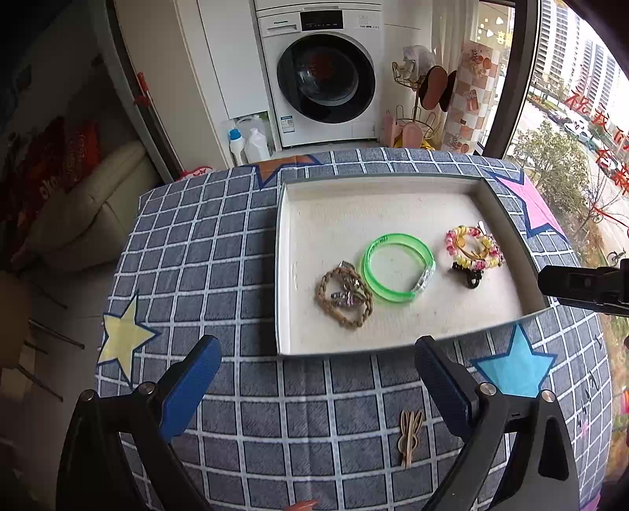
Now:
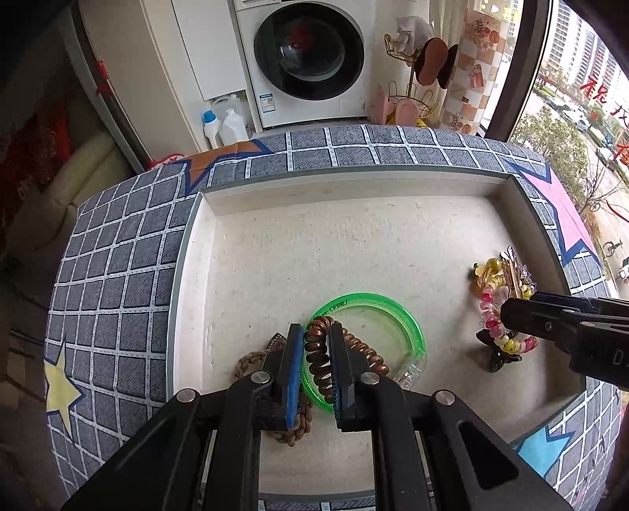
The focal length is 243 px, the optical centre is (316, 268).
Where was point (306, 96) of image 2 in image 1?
[322, 119]
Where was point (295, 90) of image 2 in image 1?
[312, 113]
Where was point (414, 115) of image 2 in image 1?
[419, 137]
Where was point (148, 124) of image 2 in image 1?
[181, 136]
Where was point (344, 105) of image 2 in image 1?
[356, 127]
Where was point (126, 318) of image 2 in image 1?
[216, 266]
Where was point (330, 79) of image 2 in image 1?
[345, 104]
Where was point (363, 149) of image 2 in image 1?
[383, 164]
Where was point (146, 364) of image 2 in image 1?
[237, 295]
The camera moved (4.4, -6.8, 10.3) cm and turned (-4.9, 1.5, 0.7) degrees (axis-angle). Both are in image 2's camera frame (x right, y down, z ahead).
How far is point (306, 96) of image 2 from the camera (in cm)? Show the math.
Same point in image 1: (322, 119)
Lens distortion: too large to triangulate
Depth by eye ≈ 90.9 cm
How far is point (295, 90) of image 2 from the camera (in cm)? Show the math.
Same point in image 1: (312, 113)
Lens distortion: too large to triangulate
Depth by eye ≈ 89.8 cm
